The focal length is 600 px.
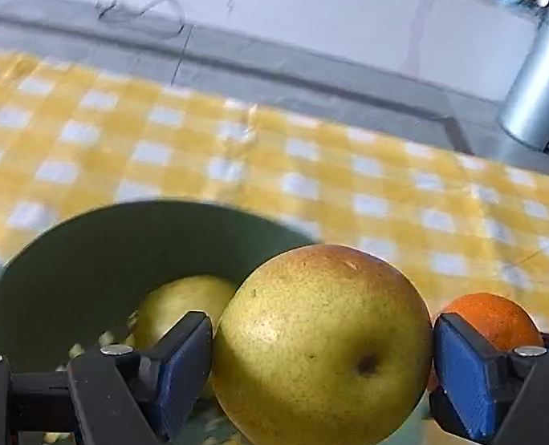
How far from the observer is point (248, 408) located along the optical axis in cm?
14.0

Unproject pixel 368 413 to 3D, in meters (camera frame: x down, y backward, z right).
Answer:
(0.045, -0.134, 0.021)

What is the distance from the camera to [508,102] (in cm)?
170.7

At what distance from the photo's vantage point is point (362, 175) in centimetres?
54.0

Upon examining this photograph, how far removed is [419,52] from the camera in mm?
1746

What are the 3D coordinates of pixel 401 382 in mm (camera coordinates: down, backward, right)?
(38, -136, 29)

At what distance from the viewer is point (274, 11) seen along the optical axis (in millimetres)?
1674

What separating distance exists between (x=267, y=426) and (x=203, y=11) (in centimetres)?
168.1

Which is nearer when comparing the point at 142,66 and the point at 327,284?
the point at 327,284

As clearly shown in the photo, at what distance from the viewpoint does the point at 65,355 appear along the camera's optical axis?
309 mm

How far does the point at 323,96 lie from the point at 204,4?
18.12 inches

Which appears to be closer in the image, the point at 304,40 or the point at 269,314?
the point at 269,314

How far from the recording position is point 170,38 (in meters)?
1.584

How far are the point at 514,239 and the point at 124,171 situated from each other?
34.9cm

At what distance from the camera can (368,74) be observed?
5.715ft

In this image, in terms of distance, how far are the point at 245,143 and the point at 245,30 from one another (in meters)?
1.277

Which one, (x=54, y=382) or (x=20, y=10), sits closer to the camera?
(x=54, y=382)
